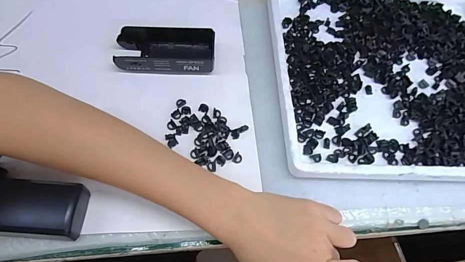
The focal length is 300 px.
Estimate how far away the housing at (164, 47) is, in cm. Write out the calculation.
Edges: (113, 57), (214, 59)
True span ≈ 11.3 cm
Span in pixels = √((214 - 113)² + (59 - 57)²) = 101 px
Depth = focal length × true span / span in pixels = 300 × 11.3 / 101 = 33.6 cm
